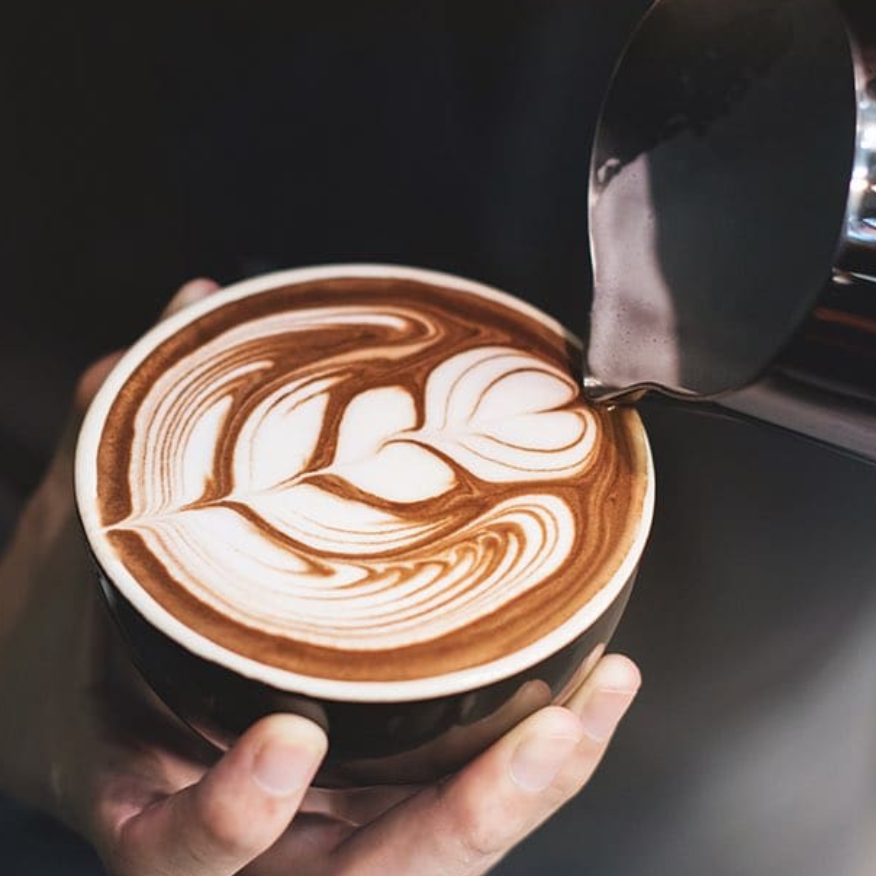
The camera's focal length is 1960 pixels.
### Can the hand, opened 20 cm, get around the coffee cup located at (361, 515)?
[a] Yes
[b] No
a

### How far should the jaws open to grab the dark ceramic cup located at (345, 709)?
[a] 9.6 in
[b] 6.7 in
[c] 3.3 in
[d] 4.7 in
c

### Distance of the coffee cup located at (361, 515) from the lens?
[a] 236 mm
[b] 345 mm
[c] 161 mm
b

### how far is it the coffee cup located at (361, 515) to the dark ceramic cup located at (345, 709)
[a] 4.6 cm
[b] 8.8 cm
a

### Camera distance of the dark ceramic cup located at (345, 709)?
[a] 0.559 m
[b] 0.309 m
b

